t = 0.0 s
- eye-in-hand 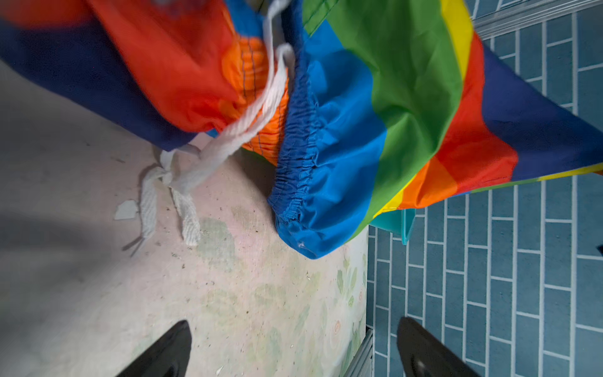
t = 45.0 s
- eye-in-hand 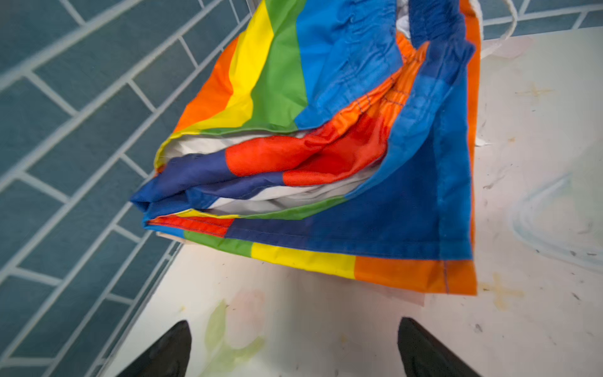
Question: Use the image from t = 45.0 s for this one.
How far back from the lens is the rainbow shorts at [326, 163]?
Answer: About 4.9 inches.

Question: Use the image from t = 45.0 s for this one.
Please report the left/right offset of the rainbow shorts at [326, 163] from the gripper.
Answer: 0.8 inches to the right, roughly.

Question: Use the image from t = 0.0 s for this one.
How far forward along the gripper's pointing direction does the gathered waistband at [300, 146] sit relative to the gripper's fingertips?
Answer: Estimated 3.3 inches.

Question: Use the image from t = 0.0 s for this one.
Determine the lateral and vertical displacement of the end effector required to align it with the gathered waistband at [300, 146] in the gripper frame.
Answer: Just 0.2 inches to the right and 2.2 inches up.

